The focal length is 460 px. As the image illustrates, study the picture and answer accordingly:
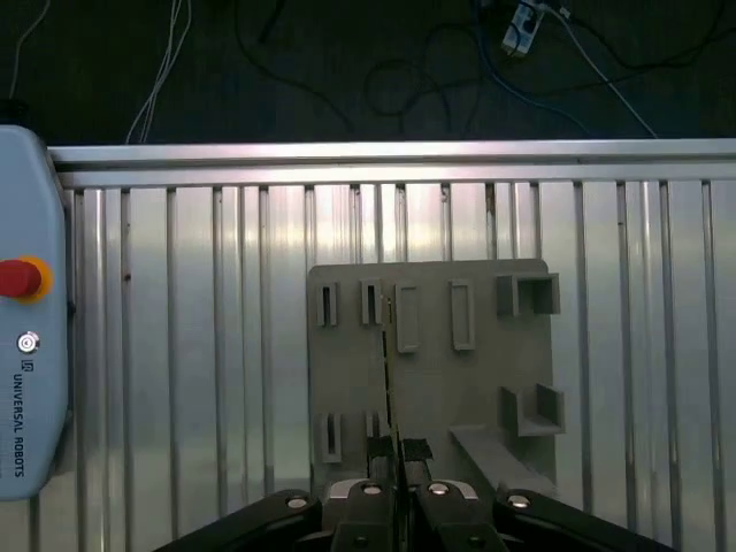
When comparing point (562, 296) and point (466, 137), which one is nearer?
point (562, 296)

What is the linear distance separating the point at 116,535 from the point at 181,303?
204 mm

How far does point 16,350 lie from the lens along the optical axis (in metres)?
0.35

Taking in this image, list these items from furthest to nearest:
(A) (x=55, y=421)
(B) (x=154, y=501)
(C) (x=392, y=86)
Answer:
(C) (x=392, y=86) > (B) (x=154, y=501) > (A) (x=55, y=421)

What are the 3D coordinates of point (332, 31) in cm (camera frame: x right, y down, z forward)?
(-9.2, -69.9, 126.0)

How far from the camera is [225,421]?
15.32 inches

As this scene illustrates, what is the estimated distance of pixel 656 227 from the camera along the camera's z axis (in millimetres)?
404

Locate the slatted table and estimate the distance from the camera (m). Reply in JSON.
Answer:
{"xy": [207, 346], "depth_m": 0.389}

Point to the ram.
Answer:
(386, 368)

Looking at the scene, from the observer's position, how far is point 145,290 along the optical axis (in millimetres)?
390

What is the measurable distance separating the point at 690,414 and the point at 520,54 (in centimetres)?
115.3

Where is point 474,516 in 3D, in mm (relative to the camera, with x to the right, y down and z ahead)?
(23, 50, 96)

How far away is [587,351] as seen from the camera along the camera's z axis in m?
0.40

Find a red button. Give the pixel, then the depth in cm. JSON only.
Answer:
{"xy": [17, 278], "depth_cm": 33.4}

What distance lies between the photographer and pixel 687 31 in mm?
1314

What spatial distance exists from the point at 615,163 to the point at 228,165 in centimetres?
34.5

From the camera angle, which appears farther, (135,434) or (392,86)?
(392,86)

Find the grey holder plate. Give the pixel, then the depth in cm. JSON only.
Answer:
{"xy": [430, 380], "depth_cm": 38.6}

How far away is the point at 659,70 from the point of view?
1306mm

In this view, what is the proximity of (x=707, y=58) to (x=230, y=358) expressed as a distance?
1.62 metres

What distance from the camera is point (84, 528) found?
15.09 inches
